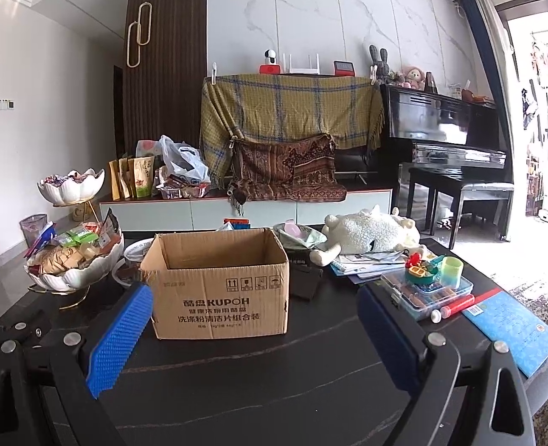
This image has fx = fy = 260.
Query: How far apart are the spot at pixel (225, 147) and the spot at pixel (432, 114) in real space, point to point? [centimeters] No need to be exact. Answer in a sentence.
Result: The segment joining the spot at pixel (225, 147) and the spot at pixel (432, 114) has a length of 159 centimeters.
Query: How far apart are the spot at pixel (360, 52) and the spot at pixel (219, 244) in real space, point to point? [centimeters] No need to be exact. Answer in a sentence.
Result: The segment joining the spot at pixel (360, 52) and the spot at pixel (219, 244) has a length of 196 centimeters.
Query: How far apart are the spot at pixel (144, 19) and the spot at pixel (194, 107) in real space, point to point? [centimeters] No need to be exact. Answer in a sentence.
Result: The segment joining the spot at pixel (144, 19) and the spot at pixel (194, 107) has a length of 87 centimeters.
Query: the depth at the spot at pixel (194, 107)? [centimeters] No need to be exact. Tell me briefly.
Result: The depth of the spot at pixel (194, 107) is 168 centimeters.
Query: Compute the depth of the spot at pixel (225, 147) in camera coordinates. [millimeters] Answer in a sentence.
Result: Measured from the camera, the spot at pixel (225, 147) is 1631 millimeters away.
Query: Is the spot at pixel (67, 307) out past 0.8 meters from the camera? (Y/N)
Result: N.
